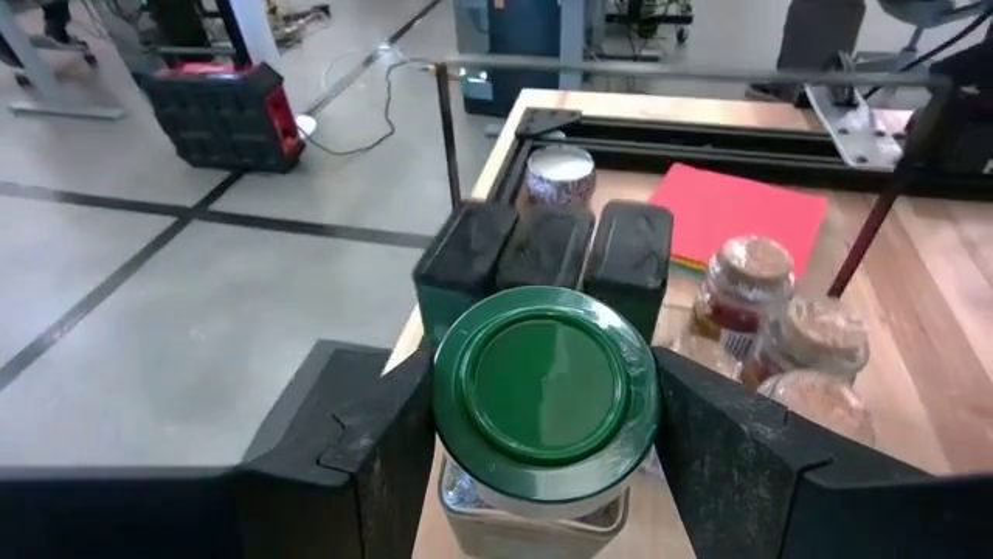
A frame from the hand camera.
(1) How wide is the green lid at (546, 390), so I know how far to open the claw?
Solution: Measured across, the green lid at (546, 390) comes to 41 millimetres.
